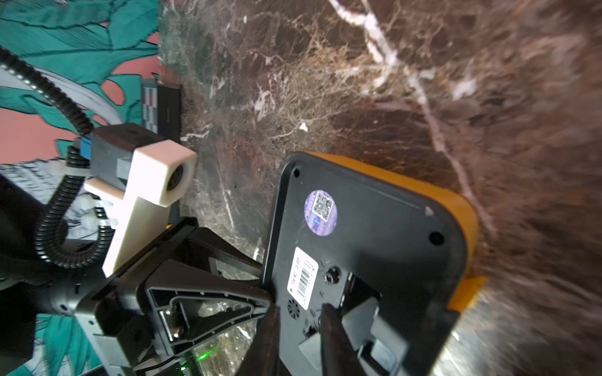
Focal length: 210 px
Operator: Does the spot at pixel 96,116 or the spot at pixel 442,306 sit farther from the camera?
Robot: Probably the spot at pixel 96,116.
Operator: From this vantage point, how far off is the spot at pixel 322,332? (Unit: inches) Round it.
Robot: Looks like 3 in.
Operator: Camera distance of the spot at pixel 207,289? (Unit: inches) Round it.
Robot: I'd say 6 in.
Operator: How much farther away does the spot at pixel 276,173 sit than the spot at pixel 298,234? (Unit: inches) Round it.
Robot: The spot at pixel 276,173 sits 3 in further back.
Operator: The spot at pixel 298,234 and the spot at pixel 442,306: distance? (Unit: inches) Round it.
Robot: The distance is about 3 in.
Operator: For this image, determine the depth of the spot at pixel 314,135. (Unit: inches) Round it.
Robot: 6 in, roughly.
